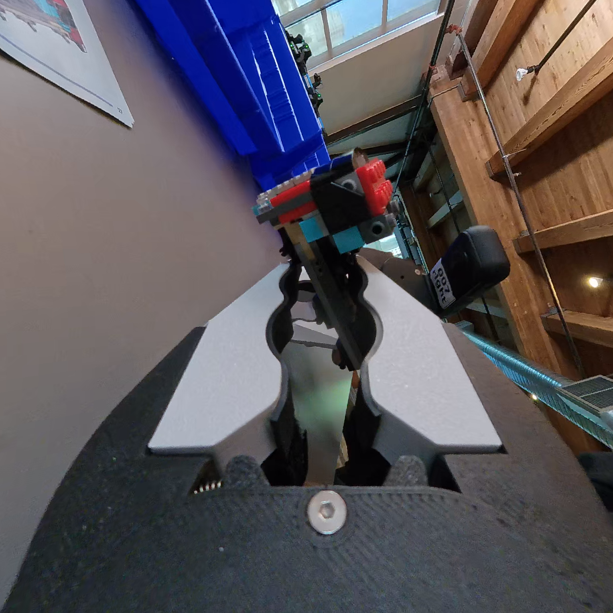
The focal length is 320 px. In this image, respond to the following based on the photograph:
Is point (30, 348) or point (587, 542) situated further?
point (30, 348)

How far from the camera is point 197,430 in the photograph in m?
0.069

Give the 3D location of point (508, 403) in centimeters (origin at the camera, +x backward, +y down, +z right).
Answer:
(-7.0, 2.1, 4.5)

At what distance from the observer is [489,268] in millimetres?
215

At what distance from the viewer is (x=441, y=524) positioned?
0.049 meters

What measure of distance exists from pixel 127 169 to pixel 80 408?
0.400 ft

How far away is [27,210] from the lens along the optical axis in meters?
0.108

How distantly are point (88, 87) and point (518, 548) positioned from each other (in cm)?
22.6

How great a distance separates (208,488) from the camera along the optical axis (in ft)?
0.213

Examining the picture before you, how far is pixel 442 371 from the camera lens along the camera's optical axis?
0.078 meters

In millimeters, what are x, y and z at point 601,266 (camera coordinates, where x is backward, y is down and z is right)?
(-3419, -465, 3331)

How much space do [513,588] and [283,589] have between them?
0.030 metres

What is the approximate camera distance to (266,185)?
1.403ft

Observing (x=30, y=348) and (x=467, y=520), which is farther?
(x=30, y=348)

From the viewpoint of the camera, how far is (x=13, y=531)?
3.15 inches

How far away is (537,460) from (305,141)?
39.0cm

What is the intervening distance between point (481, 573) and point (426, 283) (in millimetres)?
274

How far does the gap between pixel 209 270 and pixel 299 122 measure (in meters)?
0.269

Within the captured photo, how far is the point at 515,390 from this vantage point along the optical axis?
7.2 centimetres

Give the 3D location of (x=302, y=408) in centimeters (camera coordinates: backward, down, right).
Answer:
(-29.5, 9.0, -0.2)
